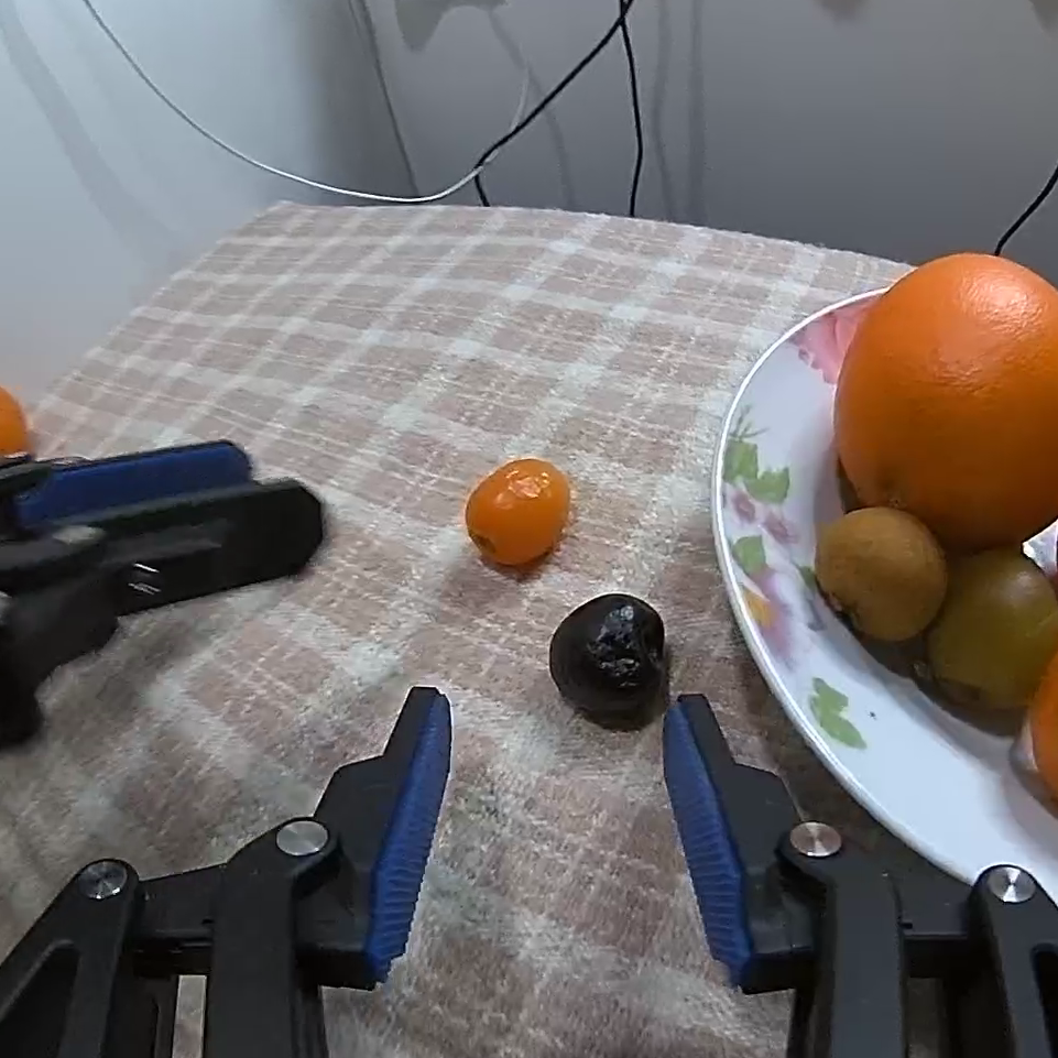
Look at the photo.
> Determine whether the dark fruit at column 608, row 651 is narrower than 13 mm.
No
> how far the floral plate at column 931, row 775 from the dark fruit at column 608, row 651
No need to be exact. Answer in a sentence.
I'd say 68 mm.
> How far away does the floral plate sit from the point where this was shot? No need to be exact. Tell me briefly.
Approximately 100 mm.
